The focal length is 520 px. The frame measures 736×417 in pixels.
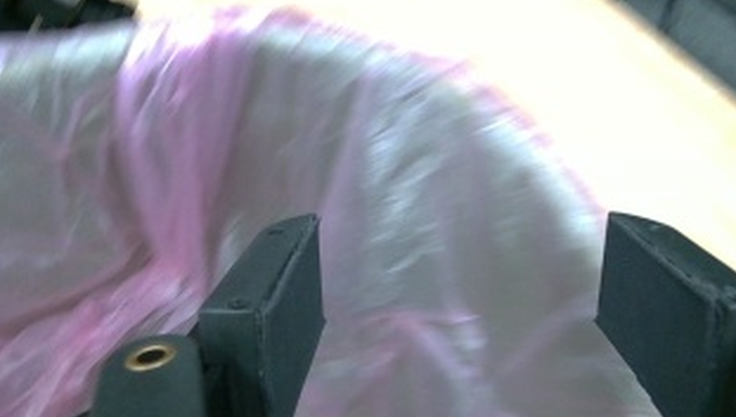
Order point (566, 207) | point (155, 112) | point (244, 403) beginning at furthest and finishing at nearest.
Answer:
point (155, 112), point (566, 207), point (244, 403)

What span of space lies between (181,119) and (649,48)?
451 mm

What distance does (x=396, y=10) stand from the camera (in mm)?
480

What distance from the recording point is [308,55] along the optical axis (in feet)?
0.559

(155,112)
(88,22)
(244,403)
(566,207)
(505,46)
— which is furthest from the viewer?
(505,46)

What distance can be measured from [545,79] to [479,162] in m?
0.316

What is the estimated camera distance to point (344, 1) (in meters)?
0.484

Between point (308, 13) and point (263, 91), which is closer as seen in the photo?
point (263, 91)

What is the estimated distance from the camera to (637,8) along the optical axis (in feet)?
4.974

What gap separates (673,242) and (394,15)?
43.3cm

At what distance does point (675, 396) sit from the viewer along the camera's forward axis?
0.074 metres

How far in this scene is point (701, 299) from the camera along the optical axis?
0.224ft

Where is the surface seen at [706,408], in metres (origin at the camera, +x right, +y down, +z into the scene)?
(0.048, 0.028, 0.067)

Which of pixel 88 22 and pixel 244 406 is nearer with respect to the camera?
pixel 244 406

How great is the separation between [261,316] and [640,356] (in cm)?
6.5

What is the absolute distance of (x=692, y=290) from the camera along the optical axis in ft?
0.231

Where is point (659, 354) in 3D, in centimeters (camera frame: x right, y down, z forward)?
(4.8, 2.4, 7.9)

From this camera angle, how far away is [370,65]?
0.168 meters

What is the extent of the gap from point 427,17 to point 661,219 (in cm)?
27.1

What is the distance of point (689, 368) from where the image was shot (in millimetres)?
70

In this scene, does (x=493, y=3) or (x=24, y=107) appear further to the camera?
(x=493, y=3)

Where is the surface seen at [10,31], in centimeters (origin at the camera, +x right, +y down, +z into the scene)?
(-21.1, -10.5, 32.7)
